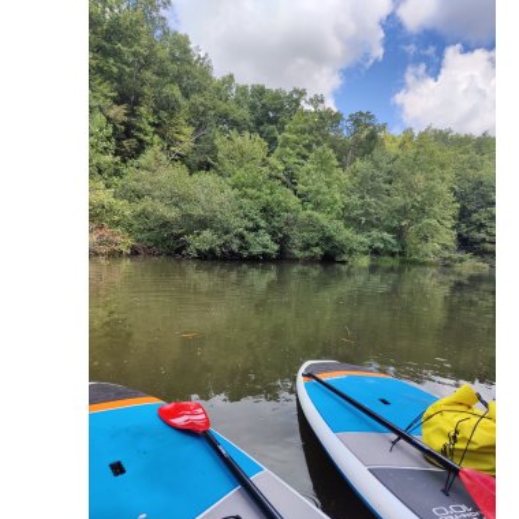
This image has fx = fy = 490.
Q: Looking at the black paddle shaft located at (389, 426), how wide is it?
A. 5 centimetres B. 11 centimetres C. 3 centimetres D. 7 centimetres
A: C
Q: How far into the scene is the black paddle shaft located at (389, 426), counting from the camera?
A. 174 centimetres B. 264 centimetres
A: B
